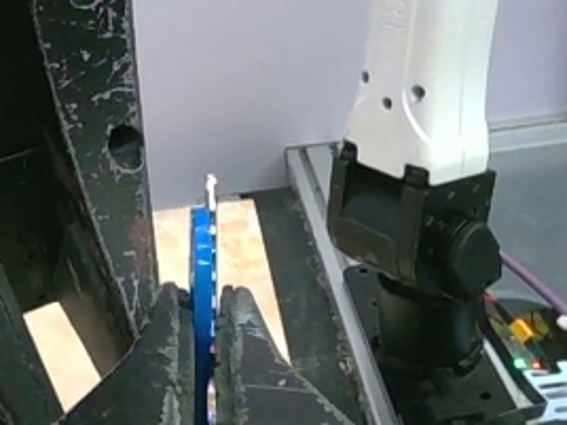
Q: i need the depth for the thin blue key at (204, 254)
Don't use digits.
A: Thirteen centimetres.
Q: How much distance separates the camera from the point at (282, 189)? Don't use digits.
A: Seventy-eight centimetres.
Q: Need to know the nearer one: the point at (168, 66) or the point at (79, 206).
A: The point at (79, 206).
